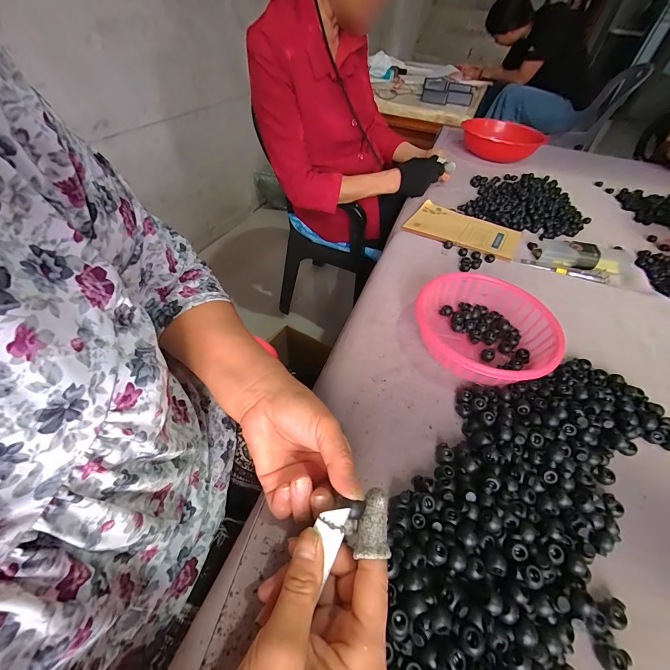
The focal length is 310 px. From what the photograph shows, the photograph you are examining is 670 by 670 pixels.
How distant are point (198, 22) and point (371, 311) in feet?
4.361

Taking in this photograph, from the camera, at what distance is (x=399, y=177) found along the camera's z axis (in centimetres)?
73.0

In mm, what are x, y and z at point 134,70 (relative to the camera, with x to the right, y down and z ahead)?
(-622, -821, 973)

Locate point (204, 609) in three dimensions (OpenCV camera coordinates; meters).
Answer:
(-0.095, 0.200, 0.228)

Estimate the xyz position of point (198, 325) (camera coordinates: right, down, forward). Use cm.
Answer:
(-13.4, -0.9, 30.7)

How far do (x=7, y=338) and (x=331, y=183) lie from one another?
0.669 meters

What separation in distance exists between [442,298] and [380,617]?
0.368 m

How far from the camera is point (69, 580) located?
0.178m

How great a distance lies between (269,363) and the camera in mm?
283

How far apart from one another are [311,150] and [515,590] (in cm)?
82.6

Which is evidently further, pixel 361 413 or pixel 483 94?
pixel 483 94

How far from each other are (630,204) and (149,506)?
1206 millimetres

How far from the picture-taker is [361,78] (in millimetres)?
805

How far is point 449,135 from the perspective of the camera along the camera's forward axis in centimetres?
106.6

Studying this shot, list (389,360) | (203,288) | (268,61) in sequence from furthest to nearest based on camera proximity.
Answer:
(268,61), (389,360), (203,288)

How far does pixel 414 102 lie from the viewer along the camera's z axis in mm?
1638

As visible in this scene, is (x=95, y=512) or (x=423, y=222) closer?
(x=95, y=512)

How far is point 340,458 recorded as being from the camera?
0.224 meters

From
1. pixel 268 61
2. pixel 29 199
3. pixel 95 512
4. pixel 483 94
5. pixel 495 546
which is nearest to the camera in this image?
pixel 29 199

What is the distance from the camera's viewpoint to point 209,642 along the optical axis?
0.216 metres

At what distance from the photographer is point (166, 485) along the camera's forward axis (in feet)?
0.840

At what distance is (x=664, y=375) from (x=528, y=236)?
1.228 feet

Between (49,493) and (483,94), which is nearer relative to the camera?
(49,493)
